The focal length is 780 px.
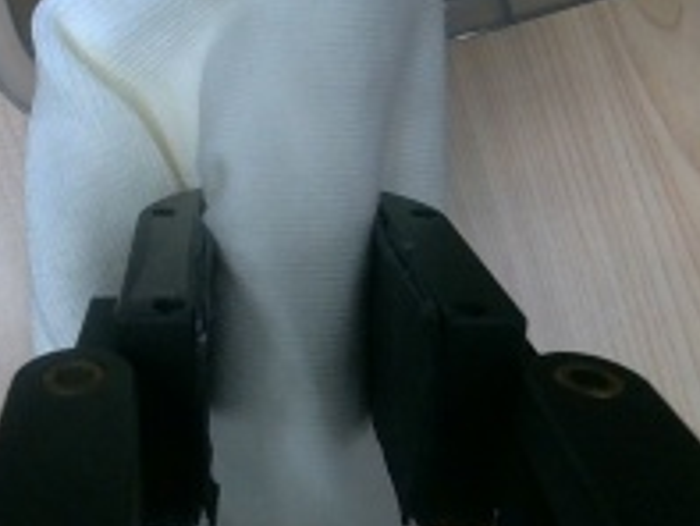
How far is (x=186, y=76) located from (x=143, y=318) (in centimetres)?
4.1

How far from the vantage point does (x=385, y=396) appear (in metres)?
0.094

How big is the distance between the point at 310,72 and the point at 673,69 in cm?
20.3

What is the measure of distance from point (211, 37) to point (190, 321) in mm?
43

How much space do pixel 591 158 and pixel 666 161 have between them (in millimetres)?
26

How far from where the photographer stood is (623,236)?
0.270 metres

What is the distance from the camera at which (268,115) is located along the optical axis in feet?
0.309

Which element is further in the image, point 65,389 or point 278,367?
point 278,367

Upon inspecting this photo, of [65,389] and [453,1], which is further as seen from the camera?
[453,1]

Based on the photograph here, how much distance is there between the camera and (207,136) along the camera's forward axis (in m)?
0.099

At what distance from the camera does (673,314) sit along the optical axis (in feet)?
0.918

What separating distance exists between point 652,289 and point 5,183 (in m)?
0.210

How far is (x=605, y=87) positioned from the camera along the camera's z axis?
259mm

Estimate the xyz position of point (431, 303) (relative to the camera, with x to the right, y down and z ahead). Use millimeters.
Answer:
(8, 4, 81)

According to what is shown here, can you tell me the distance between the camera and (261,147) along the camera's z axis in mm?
94

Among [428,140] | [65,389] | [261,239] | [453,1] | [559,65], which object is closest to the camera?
[65,389]

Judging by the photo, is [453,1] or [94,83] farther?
[453,1]

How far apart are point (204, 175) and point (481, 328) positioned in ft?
0.141

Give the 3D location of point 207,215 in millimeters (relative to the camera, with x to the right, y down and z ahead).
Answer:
(-19, -6, 99)

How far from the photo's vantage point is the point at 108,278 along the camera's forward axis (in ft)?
0.361

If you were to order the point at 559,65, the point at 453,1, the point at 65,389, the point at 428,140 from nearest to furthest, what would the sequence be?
1. the point at 65,389
2. the point at 428,140
3. the point at 453,1
4. the point at 559,65

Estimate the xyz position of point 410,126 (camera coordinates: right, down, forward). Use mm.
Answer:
(9, -21, 119)

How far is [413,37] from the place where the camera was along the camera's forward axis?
112mm
